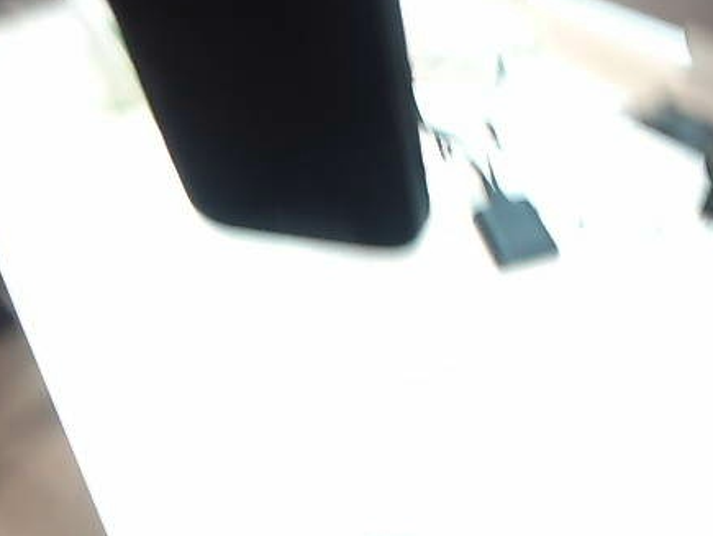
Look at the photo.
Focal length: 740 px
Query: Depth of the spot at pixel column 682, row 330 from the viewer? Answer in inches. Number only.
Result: 20.1
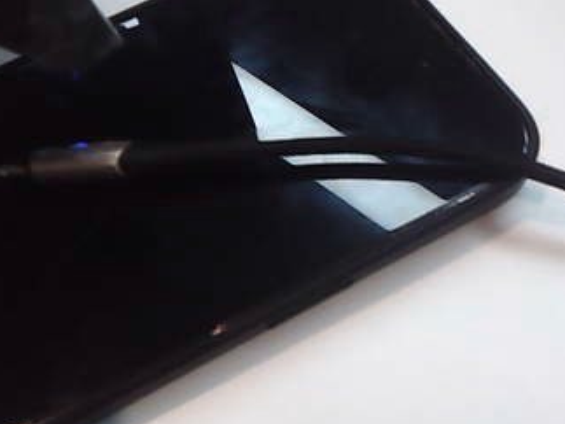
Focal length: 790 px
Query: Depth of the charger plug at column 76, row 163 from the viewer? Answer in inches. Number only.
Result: 5.9
